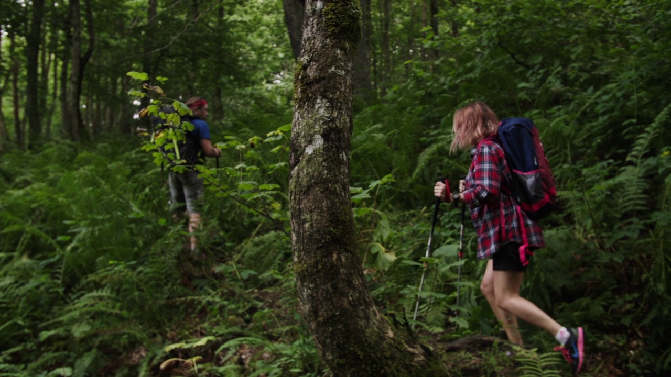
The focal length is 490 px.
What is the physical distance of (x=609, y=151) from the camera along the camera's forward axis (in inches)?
229

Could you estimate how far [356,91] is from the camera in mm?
9008

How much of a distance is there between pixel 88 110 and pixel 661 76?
97.6 ft

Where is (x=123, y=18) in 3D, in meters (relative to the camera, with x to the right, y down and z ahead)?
(-7.73, -6.22, 18.03)

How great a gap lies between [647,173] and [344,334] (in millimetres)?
3996

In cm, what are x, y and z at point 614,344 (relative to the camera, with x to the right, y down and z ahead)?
(217, 122, 385)

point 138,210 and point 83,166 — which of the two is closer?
point 138,210

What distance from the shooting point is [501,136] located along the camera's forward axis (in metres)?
3.43

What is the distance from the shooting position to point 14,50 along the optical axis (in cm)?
2177

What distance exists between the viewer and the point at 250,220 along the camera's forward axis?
234 inches

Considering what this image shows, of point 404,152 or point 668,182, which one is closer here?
point 668,182

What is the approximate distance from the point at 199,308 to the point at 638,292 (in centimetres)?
410

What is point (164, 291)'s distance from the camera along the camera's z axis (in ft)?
17.1

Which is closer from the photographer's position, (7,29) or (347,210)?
(347,210)

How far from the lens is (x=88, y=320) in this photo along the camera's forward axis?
5195 millimetres

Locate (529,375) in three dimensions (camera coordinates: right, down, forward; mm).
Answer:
(1151, 1111, 2938)

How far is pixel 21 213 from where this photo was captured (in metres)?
7.46

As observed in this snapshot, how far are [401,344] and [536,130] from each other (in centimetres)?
177

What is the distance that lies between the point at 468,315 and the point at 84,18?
18.4 metres

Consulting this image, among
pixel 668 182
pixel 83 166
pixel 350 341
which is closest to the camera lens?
pixel 350 341

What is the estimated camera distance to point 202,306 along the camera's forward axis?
504cm

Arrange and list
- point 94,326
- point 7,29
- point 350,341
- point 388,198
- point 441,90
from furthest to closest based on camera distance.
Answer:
point 7,29
point 441,90
point 388,198
point 94,326
point 350,341

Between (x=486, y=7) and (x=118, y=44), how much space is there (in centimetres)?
1171
